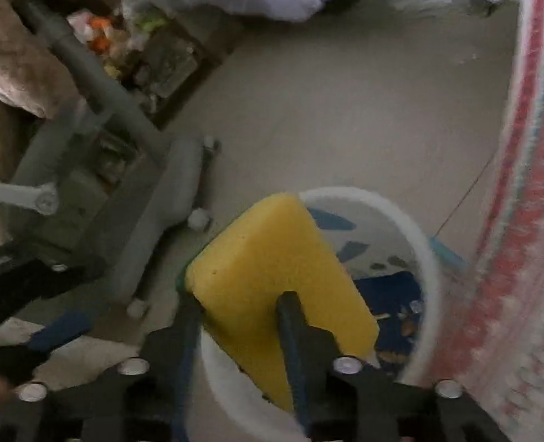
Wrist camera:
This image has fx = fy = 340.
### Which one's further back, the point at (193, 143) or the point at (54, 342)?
the point at (193, 143)

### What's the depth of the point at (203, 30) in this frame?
144.7 centimetres

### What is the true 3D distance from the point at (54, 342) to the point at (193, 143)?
87.8 centimetres

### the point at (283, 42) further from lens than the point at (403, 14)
yes

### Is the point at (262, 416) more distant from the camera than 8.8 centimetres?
yes

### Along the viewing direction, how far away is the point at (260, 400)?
22.0 centimetres

